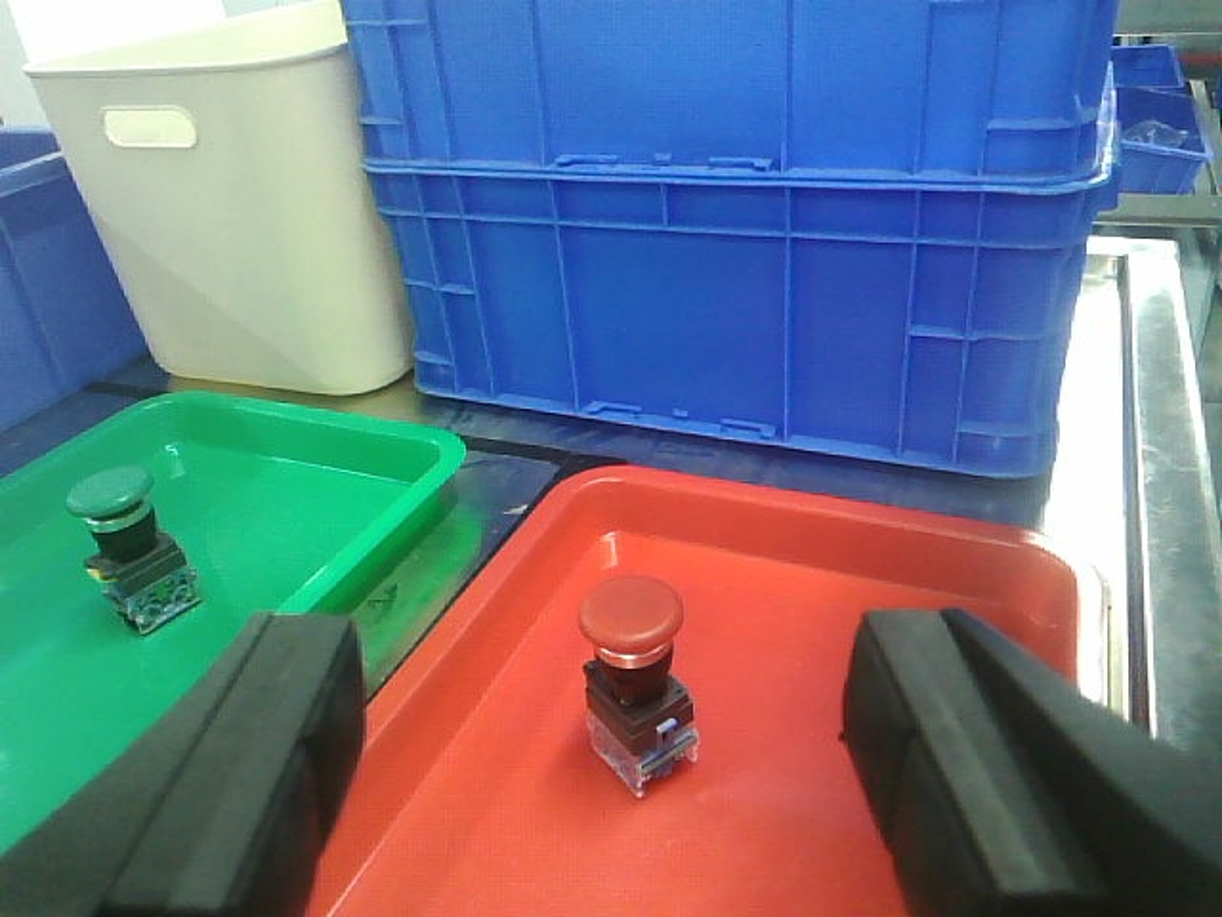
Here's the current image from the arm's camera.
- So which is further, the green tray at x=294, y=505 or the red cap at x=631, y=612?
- the green tray
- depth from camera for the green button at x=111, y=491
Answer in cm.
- 44.2 cm
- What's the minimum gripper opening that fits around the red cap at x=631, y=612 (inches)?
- 1.4 in
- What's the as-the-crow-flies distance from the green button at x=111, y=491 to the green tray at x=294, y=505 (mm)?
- 126 mm
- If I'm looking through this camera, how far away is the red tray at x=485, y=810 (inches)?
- 14.2 in
